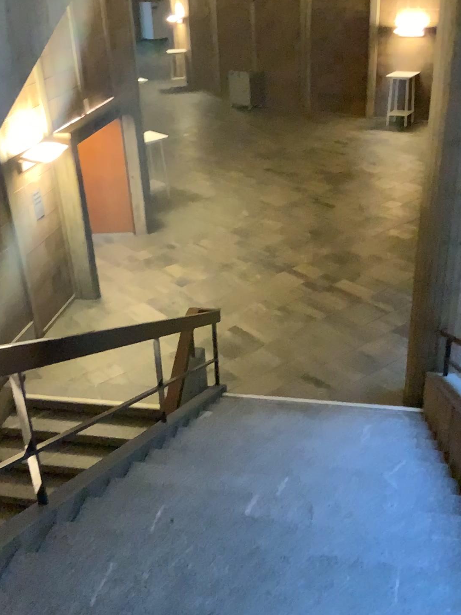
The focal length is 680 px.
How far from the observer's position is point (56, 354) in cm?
290

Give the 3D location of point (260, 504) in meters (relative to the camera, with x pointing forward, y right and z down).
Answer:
(3.47, 0.15, 1.01)

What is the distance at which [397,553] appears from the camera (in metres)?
2.93

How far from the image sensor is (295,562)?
2.78 metres

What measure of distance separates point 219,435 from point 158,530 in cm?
185

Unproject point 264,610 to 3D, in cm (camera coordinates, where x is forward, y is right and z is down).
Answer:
(235, 12, 105)

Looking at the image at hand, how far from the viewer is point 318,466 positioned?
166 inches

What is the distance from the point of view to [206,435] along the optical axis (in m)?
4.86

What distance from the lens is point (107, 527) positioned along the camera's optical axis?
3.05 m

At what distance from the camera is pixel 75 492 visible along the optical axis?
3369mm

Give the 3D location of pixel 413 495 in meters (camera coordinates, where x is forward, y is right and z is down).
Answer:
(3.74, 1.00, 1.03)

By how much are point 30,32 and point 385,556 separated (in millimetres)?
2843

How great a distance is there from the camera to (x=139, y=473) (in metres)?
3.95

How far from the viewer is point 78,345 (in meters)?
3.09
